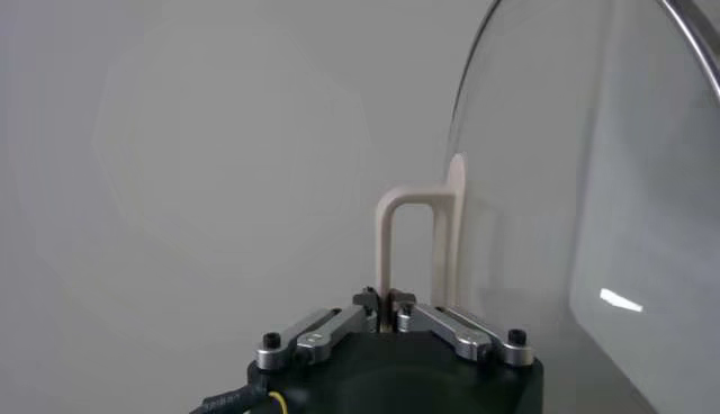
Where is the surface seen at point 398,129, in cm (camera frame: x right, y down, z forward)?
(5.0, -11.5, 52.8)

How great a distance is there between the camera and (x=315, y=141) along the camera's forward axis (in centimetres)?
53.7

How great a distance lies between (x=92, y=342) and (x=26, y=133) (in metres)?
0.358

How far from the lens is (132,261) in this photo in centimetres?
59.6

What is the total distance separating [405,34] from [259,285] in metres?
0.433

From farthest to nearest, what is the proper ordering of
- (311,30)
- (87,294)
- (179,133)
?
1. (87,294)
2. (179,133)
3. (311,30)

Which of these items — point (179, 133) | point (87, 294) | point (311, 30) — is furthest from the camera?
point (87, 294)

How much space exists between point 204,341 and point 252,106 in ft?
1.309

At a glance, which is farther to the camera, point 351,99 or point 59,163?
point 59,163

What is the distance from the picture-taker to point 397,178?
54.5cm

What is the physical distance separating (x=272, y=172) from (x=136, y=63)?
0.247 meters

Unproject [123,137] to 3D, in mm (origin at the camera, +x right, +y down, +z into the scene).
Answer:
(-362, -109, 551)

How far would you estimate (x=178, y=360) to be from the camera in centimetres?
63.5

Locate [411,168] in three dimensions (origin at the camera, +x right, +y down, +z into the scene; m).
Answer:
(0.069, -0.062, 0.540)

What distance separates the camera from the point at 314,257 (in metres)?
0.580

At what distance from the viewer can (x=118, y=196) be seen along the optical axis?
57.2cm

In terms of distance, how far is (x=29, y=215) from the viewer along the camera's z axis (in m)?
0.588

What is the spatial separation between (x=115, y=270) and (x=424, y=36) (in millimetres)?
602

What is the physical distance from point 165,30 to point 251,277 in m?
0.380

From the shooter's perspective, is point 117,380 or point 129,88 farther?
point 117,380

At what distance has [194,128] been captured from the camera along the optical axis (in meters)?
0.542

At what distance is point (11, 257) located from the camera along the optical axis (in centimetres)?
60.7

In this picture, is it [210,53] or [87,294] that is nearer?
[210,53]
